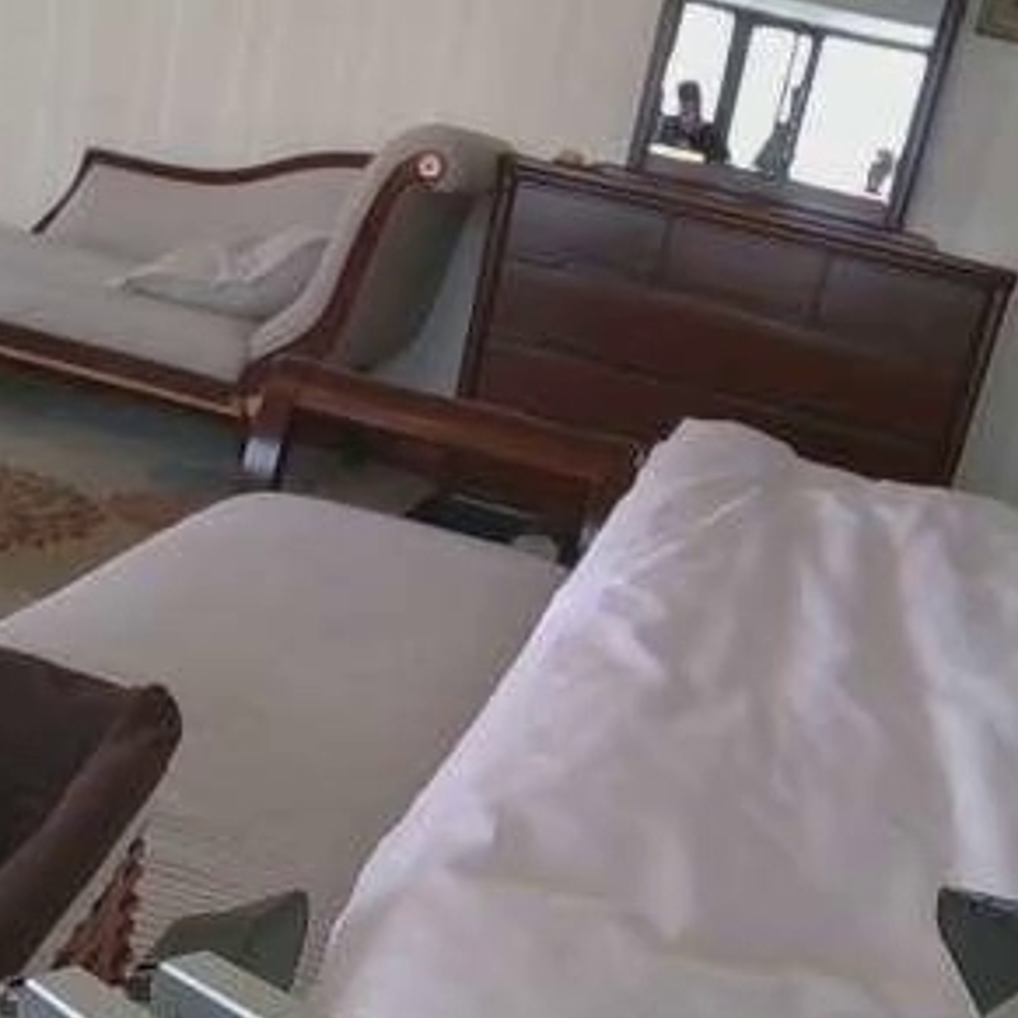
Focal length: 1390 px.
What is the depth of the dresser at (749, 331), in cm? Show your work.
True span ~ 113.2 cm
Edges: (480, 270), (978, 384)
Apparent span = sqrt((978 - 480)**2 + (384 - 270)**2) = 511 px
Distance = focal length * true span / apparent span = 1390 * 113.2 / 511 = 307.9 cm
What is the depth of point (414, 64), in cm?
346.3
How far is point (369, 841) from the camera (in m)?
0.95
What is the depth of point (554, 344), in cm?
314.1
